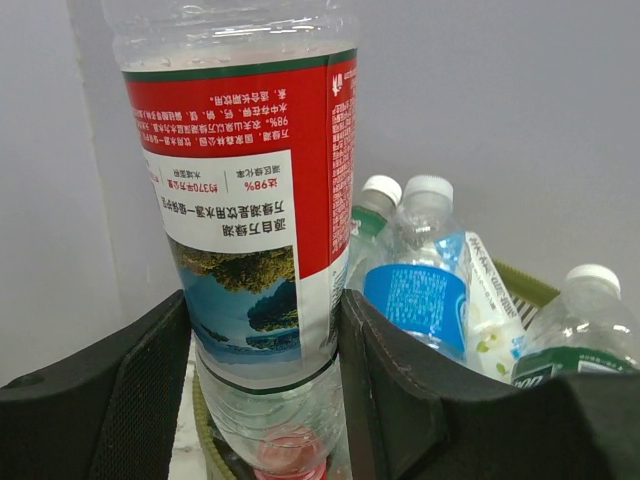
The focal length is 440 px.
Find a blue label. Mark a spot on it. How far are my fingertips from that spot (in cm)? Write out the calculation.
Where the fingertips would meet: at (264, 299), depth ≈ 14.9 cm
Blue label: at (415, 294), depth ≈ 22.9 cm
Ahead = object depth - fingertip depth = 22.9 - 14.9 = 8.0 cm
Right of the fingertips ≈ 7.6 cm
Down from the fingertips ≈ 0.7 cm
Total distance = √(ahead² + right² + down²) = √(8.0² + 7.6² + 0.7²) = 11.1 cm
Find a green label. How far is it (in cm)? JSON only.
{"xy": [557, 360], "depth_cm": 21.6}
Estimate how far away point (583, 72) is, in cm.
32.1
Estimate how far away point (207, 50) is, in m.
0.083
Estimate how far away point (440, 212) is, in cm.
28.4
